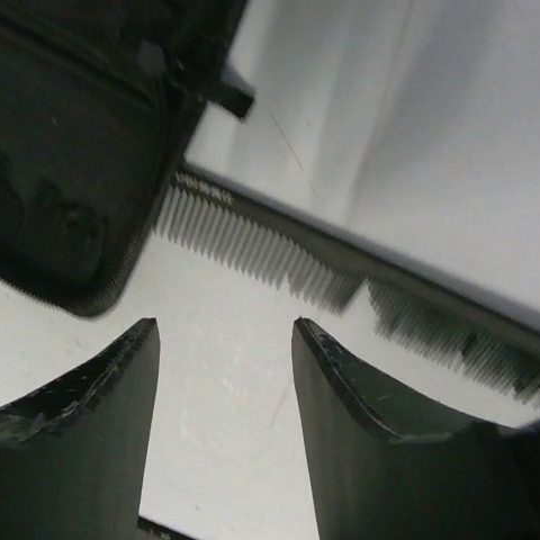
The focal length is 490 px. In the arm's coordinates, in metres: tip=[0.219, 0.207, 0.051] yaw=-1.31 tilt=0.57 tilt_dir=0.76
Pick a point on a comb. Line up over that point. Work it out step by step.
Comb: at (214, 219)
Where the gripper would land: (255, 280)
Offset right in the image ≈ -0.016 m
Offset up in the image ≈ 0.022 m
Image right, in the arm's axes = (cos(yaw), sin(yaw)) = (cos(-1.31), sin(-1.31)) = (0.258, -0.966)
Image up, in the arm's axes = (-sin(yaw), cos(yaw)) = (0.966, 0.258)
Move = offset right · image right + offset up · image up = -0.016 · (0.258, -0.966) + 0.022 · (0.966, 0.258) = (0.017, 0.021) m
New position = tip + move = (0.219, 0.207) + (0.017, 0.021) = (0.236, 0.228) m
Length of the move = √(0.017² + 0.021²) = 0.027 m
Lined up before moving (within 0.02 m)? 0.027 ≥ 0.02, so no
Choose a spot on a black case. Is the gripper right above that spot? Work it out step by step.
Black case: at (2, 111)
Where the gripper would land: (255, 280)
Offset right in the image ≈ -0.092 m
Offset up in the image ≈ 0.060 m
Image right, in the arm's axes = (cos(yaw), sin(yaw)) = (cos(-1.31), sin(-1.31)) = (0.258, -0.966)
Image up, in the arm's axes = (-sin(yaw), cos(yaw)) = (0.966, 0.258)
Move = offset right · image right + offset up · image up = -0.092 · (0.258, -0.966) + 0.060 · (0.966, 0.258) = (0.034, 0.104) m
New position = tip + move = (0.219, 0.207) + (0.034, 0.104) = (0.253, 0.311) m
Length of the move = √(0.034² + 0.104²) = 0.109 m
Lined up (within 0.02 m)? 0.109 ≥ 0.02, so no
